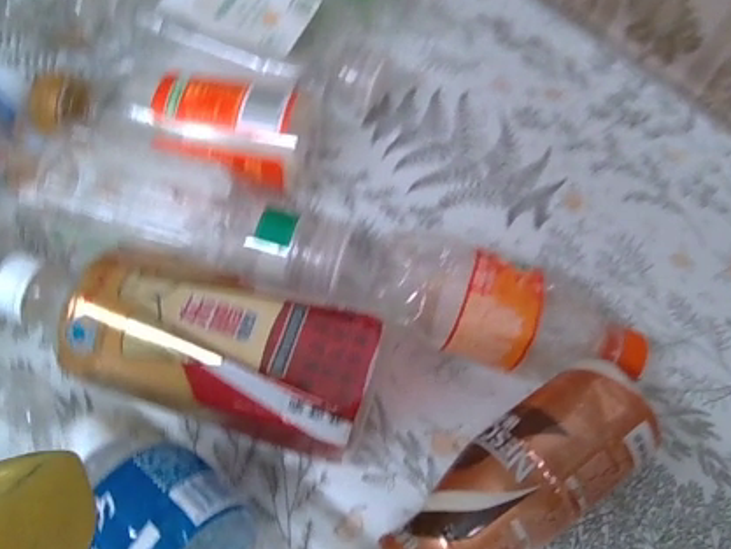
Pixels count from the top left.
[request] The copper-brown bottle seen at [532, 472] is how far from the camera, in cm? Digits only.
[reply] 30.1
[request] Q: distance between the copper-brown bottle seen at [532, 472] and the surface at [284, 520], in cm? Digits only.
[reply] 12.0
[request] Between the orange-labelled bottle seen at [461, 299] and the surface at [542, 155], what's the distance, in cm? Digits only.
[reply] 16.8
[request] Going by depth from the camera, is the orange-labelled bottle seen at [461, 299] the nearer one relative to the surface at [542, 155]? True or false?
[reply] true
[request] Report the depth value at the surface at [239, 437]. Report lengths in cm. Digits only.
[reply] 35.4
